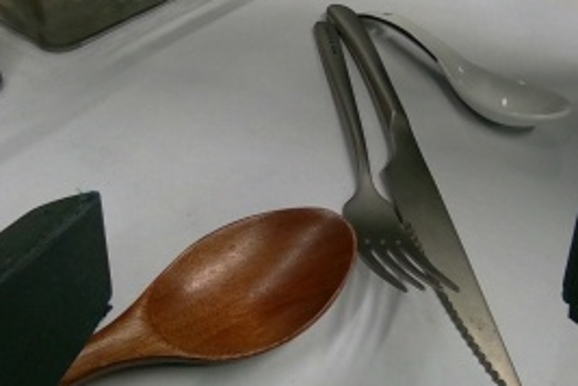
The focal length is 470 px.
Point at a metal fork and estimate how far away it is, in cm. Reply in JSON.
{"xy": [390, 254], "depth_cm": 16.5}
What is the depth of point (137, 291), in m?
0.144
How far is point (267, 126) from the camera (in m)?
0.206
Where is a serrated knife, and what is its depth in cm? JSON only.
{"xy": [414, 194], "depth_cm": 18.7}
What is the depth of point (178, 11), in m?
0.258
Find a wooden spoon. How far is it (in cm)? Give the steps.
Pixel: (254, 280)
Opposite edges: (184, 255), (220, 362)
Apparent span = √((220 - 184)² + (362 - 255)²) = 113 px
True span ≈ 3.4 cm
Depth = focal length × true span / apparent span = 470 × 3.4 / 113 = 14.1 cm
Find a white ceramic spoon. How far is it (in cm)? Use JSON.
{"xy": [516, 105], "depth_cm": 22.8}
